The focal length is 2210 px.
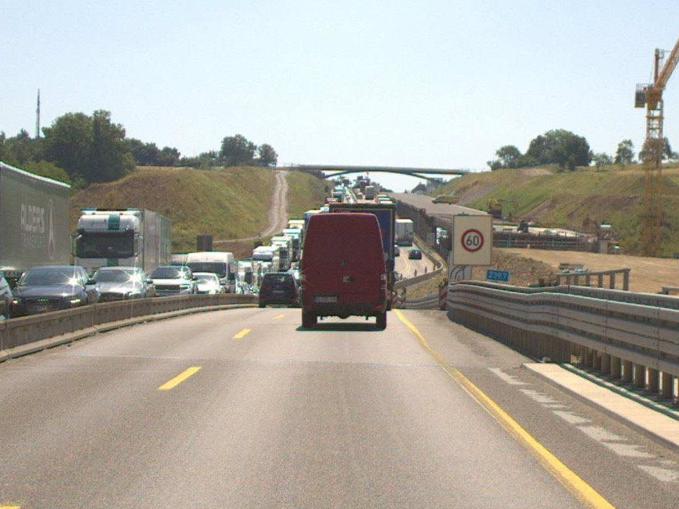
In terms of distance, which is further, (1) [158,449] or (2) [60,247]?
(2) [60,247]

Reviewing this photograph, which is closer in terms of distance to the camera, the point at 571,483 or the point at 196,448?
the point at 571,483

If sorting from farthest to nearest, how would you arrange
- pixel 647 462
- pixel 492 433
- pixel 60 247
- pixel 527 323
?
1. pixel 60 247
2. pixel 527 323
3. pixel 492 433
4. pixel 647 462

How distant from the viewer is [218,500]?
46.2 ft

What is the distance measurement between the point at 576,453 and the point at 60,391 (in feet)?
28.9

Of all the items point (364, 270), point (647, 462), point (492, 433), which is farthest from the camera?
point (364, 270)

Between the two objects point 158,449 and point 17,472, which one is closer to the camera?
point 17,472

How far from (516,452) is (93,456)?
3.39m

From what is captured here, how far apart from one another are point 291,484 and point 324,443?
3.41 metres

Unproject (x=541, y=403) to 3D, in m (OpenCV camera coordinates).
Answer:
(2.19, 1.60, 23.89)

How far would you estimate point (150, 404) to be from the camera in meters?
22.9

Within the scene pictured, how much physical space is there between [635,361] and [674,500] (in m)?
13.1

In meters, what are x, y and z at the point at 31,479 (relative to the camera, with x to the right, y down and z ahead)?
(-2.13, 1.55, 15.25)

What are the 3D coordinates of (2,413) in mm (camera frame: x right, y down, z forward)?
(-3273, 1534, 21456)

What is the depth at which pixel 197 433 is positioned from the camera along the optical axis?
19.3 meters

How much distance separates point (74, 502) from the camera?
1385cm

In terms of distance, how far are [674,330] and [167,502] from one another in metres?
9.58

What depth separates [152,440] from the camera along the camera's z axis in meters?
18.5

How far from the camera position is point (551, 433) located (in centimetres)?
1975

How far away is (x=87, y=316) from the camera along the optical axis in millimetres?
40620

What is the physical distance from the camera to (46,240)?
59084mm

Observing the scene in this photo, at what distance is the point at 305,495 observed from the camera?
14419 mm

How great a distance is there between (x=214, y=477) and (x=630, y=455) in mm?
3847
